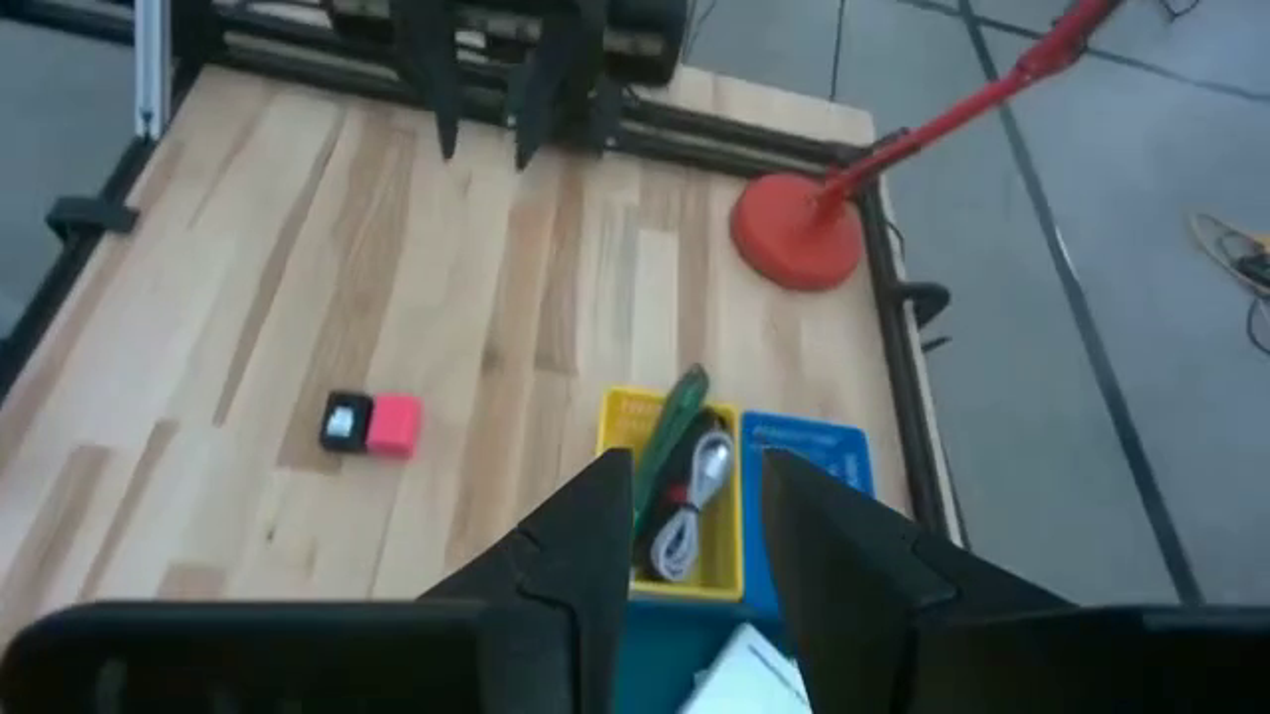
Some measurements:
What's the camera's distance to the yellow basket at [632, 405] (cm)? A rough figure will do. 52
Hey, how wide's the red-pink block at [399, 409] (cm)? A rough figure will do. 3
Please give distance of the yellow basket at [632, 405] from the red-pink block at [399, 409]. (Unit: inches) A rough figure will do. 7
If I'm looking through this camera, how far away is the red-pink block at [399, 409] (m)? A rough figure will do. 0.48
